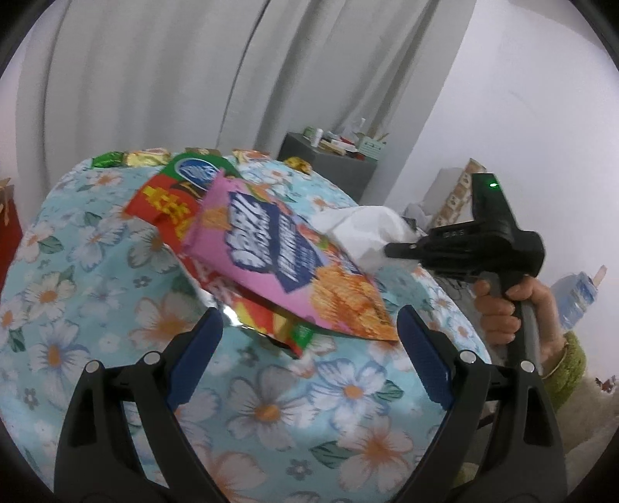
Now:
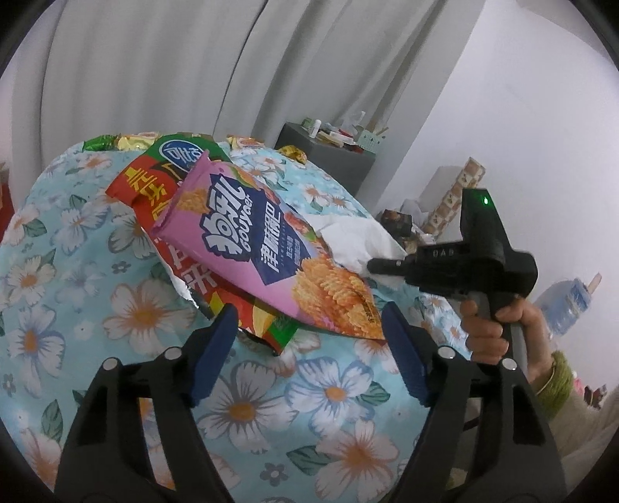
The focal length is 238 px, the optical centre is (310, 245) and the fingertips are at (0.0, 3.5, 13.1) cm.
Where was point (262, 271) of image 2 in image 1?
[281, 281]
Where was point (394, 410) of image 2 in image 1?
[407, 406]
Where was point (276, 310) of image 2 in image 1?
[295, 317]
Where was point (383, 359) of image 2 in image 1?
[395, 358]
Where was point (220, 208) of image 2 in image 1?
[240, 224]
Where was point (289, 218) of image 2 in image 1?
[302, 229]
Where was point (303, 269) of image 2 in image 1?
[317, 278]
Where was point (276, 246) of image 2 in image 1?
[293, 257]
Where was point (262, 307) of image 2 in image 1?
[283, 314]
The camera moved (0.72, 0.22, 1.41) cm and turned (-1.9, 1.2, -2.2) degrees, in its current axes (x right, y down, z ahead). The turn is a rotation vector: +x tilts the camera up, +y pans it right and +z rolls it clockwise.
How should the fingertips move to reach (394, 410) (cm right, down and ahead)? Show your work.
In image 1: (407, 406)
Lens distortion: too large to triangulate
Depth ≈ 15.4 cm
Right of the camera ≈ 7.0 cm
Down from the camera ≈ 13.8 cm
Offset = (right, down, depth) − fingertips = (7.0, 13.8, 15.4) − (0.0, 3.5, 13.1) = (7.0, 10.3, 2.3) cm
Between the fingers? no
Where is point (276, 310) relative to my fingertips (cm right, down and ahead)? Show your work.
In image 1: (295, 317)
Lens distortion: small
Corrected for the turn = (295, 317) rotated by (1.9, -1.2, 2.2) degrees = (288, 308)
Shift in x = 288 − 276 = 12 px
Pixels from centre = 288 − 310 = -22 px
Depth = (focal length × move right − pixels from centre × move ahead) ÷ shift = (238 × 0.72 − (-22) × 1.41) ÷ 12 = (171.36 − (-31.02)) ÷ 12 = 202.38 ÷ 12 = 16.9 cm
Right of the camera ≈ -2.5 cm
Down from the camera ≈ 4.8 cm
Offset = (right, down, depth) − fingertips = (-2.5, 4.8, 16.9) − (0.0, 3.5, 13.1) = (-2.5, 1.3, 3.8) cm
Between the fingers? no
